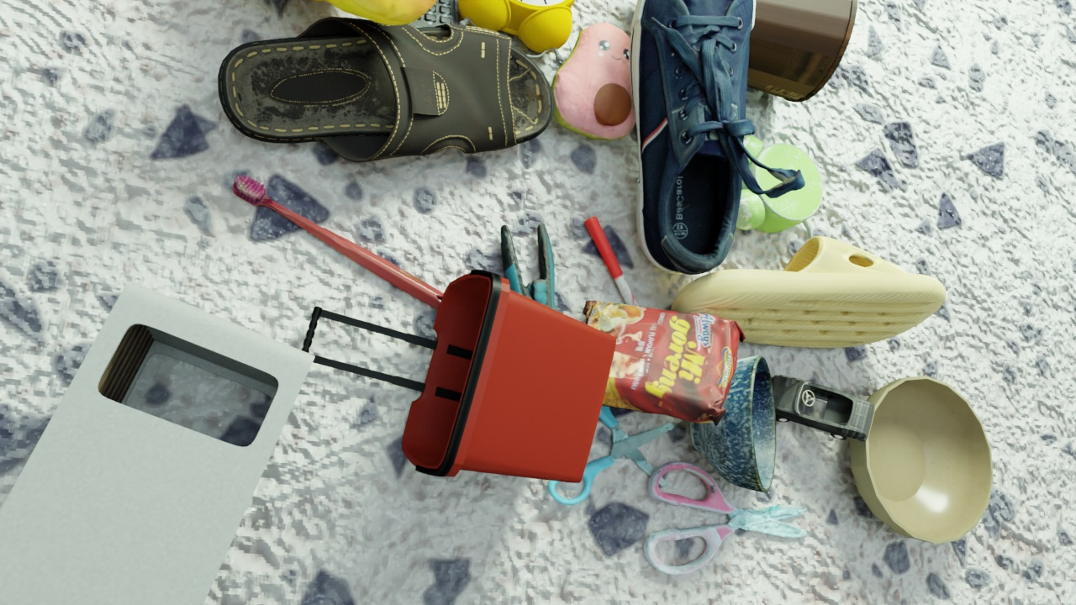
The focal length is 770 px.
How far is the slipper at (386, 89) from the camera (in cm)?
60.8
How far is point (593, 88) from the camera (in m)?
0.67
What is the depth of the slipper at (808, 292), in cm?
70.8
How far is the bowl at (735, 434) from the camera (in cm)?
65.9
